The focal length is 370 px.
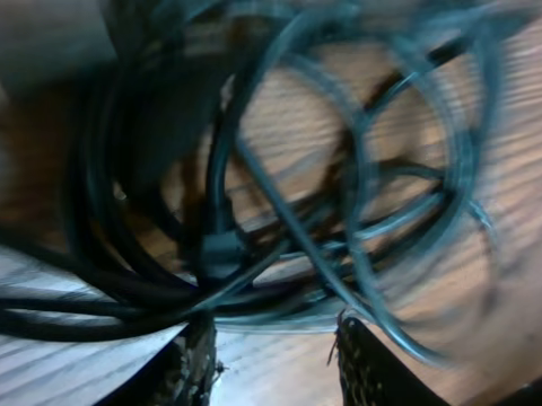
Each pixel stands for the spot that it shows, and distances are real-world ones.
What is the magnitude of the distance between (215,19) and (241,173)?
41 millimetres

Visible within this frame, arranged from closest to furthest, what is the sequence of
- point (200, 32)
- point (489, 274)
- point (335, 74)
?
point (200, 32), point (335, 74), point (489, 274)

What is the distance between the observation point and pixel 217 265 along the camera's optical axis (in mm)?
105

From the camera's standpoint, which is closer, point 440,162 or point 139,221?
point 139,221

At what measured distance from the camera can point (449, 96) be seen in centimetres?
12.9

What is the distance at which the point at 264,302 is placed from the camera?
12.1 cm

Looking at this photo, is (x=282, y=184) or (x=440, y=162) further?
(x=440, y=162)

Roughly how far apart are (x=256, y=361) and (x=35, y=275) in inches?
3.26

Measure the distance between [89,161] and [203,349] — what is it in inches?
2.01

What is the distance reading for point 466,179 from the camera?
143 millimetres

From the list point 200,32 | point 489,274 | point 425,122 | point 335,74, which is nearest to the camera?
point 200,32

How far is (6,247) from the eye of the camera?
0.092 meters

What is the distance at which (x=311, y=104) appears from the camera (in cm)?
11.0

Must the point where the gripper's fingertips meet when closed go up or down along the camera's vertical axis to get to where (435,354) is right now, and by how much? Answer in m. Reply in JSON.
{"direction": "down", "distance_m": 0.047}

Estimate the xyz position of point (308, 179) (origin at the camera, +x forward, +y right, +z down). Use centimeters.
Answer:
(11.9, 1.2, -0.8)

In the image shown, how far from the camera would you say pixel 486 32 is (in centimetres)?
12.4

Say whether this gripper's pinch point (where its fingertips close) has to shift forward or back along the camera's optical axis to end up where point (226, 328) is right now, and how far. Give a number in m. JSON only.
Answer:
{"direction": "forward", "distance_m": 0.033}

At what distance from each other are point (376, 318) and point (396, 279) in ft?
0.080

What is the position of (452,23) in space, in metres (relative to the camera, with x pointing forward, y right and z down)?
(0.117, 0.059, -0.058)

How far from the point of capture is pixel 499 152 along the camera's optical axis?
0.152 meters

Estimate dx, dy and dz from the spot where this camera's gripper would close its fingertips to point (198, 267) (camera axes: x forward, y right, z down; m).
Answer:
(0.010, -0.022, -0.015)

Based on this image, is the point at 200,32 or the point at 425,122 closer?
the point at 200,32

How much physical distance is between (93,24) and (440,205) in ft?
0.429

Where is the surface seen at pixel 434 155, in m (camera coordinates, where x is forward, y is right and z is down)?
(0.137, 0.062, -0.018)

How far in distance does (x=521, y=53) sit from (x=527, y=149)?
0.045 m

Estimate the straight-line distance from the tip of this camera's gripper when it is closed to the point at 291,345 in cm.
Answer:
5.6

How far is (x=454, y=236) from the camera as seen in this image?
0.524 ft
